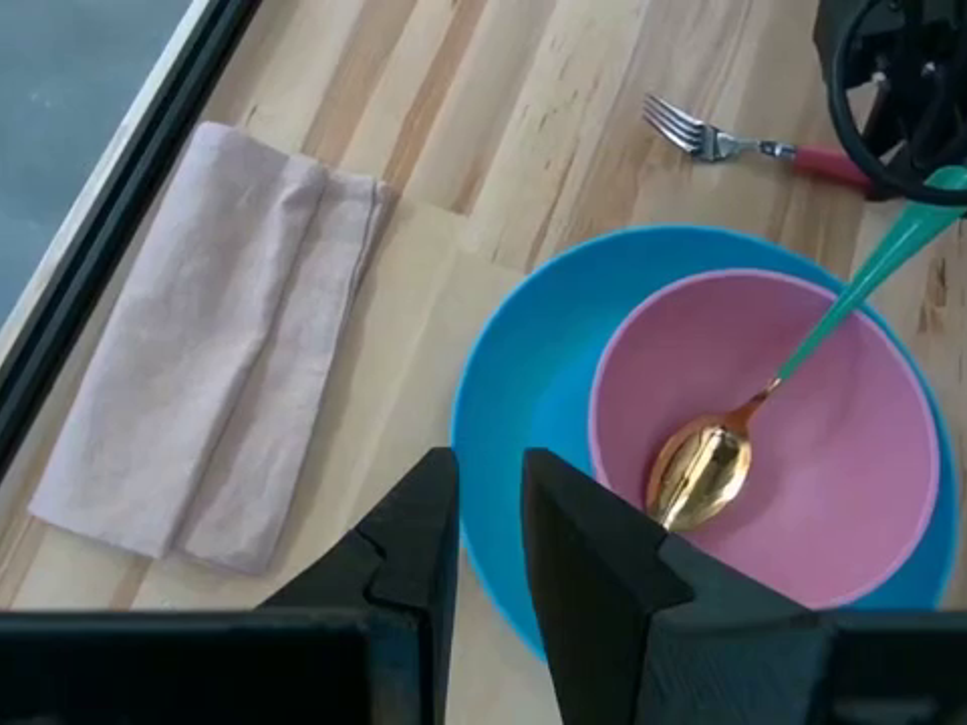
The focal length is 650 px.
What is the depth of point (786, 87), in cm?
42.3
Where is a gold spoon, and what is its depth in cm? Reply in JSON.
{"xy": [706, 454], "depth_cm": 31.9}
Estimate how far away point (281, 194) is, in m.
0.381
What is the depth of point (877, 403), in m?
0.304
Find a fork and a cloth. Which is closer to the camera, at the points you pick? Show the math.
Fork: pixel (698, 137), depth ≈ 40.9 cm
Cloth: pixel (178, 456), depth ≈ 34.1 cm
Compare the depths: 34.1 < 40.9
Answer: cloth
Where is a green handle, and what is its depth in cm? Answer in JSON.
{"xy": [925, 220], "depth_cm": 27.6}
